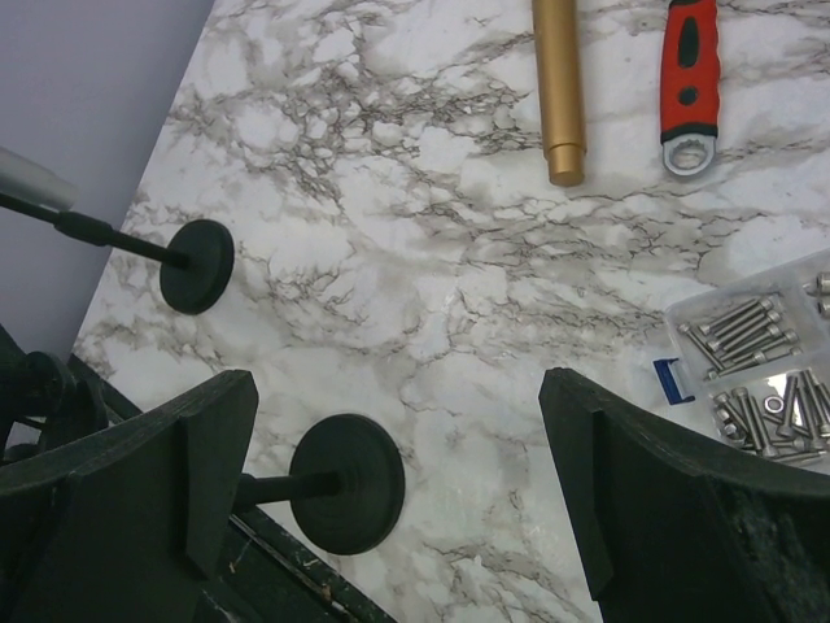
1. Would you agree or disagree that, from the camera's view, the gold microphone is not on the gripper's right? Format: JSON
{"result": "disagree"}
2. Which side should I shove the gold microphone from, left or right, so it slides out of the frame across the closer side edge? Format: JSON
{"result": "left"}
